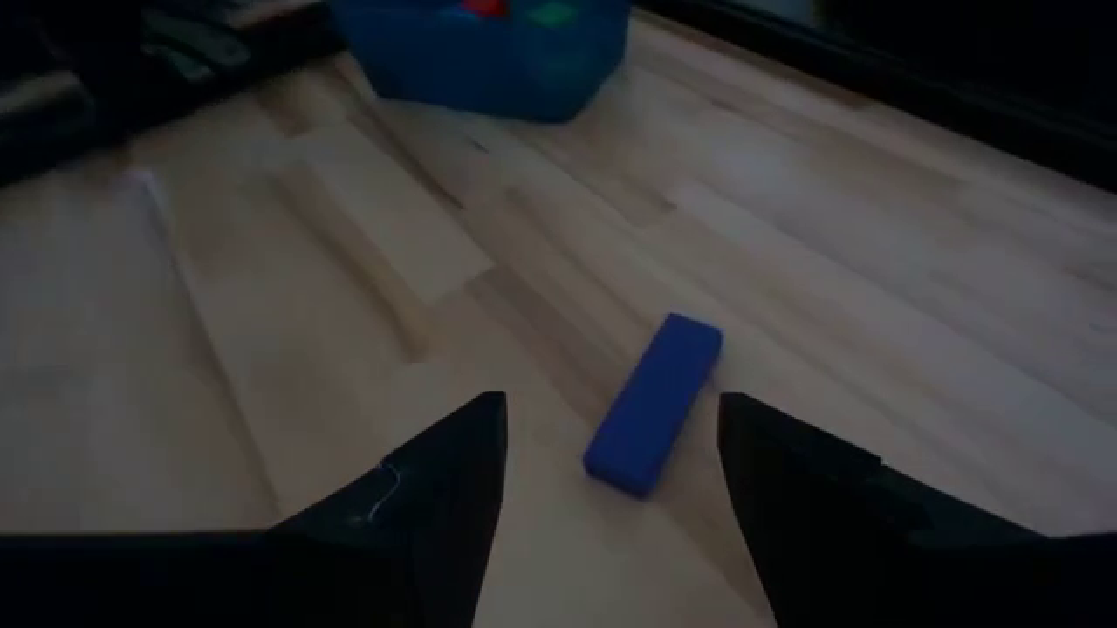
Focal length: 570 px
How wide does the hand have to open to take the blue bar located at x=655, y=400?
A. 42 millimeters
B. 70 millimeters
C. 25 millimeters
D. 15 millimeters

C.

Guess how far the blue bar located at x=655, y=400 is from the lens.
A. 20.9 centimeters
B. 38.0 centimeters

A.

